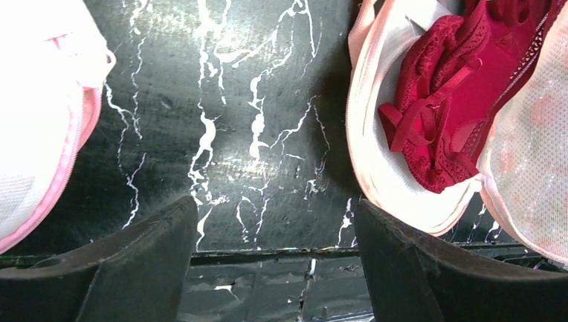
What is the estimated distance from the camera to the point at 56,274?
6.1cm

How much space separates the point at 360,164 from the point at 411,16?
0.103 m

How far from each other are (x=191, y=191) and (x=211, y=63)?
79 millimetres

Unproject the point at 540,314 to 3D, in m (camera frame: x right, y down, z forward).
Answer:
(0.039, 0.024, 0.049)

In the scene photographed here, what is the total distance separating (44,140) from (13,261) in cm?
8.4

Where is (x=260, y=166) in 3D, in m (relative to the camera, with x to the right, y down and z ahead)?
(-0.016, 0.004, 0.221)

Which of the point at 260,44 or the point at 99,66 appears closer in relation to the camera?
the point at 99,66

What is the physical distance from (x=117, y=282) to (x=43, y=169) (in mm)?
85

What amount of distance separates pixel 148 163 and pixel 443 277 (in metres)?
0.164

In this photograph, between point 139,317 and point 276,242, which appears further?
point 276,242

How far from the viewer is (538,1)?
267 mm

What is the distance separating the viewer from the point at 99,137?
171 millimetres

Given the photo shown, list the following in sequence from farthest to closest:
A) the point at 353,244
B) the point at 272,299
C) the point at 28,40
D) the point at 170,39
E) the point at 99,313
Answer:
the point at 353,244
the point at 272,299
the point at 170,39
the point at 28,40
the point at 99,313

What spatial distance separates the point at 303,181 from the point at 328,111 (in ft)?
0.179

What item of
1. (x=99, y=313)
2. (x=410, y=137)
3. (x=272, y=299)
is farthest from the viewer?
(x=272, y=299)

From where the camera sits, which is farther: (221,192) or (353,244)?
(353,244)

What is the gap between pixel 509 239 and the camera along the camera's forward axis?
41.6 cm

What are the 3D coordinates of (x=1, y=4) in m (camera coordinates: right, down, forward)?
(-0.104, -0.057, 0.116)

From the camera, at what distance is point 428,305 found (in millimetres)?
77

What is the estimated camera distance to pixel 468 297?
0.200ft

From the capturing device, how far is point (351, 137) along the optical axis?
210 millimetres

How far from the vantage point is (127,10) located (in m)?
0.164

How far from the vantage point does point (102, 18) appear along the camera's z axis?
159mm
